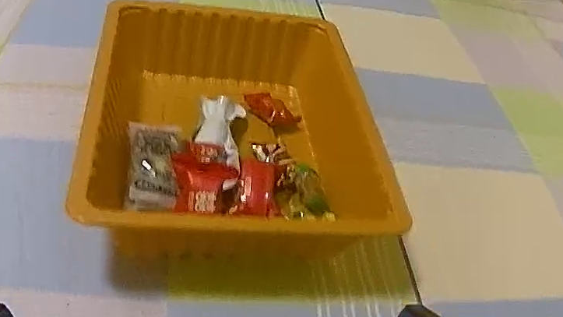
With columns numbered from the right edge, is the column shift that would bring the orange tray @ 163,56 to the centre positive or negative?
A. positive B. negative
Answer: B.
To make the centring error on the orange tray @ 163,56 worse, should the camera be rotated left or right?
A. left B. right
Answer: B.
